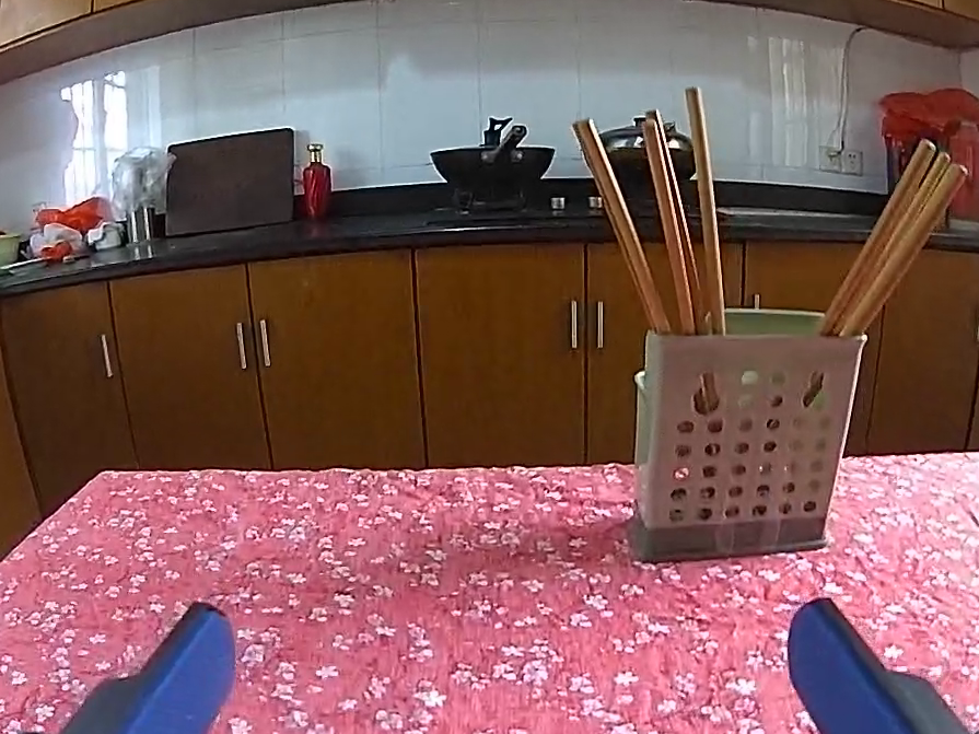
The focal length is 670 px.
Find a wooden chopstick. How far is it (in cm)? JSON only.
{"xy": [598, 162], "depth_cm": 30.8}
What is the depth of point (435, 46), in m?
1.772
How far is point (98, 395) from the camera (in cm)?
147.6
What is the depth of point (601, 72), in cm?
182.4
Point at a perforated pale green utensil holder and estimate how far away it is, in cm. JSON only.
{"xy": [737, 457], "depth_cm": 38.1}
